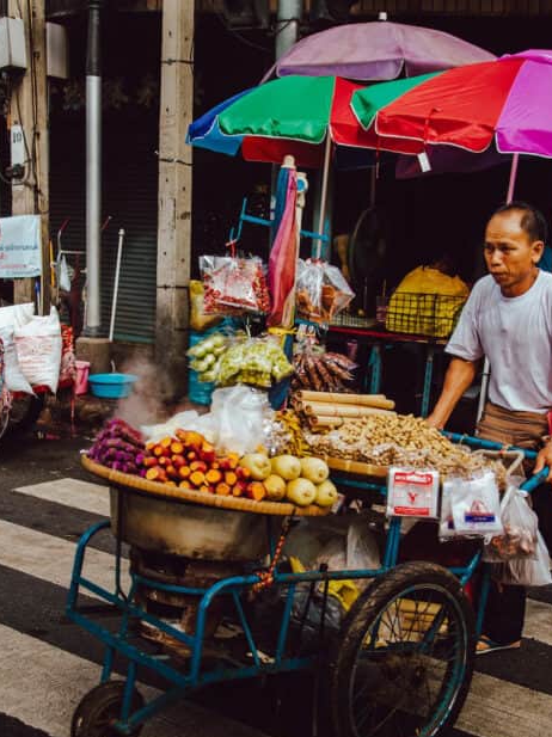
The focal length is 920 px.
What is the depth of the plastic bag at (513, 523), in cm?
350.8
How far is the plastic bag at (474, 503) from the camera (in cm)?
322.7
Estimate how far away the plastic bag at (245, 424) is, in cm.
323.6
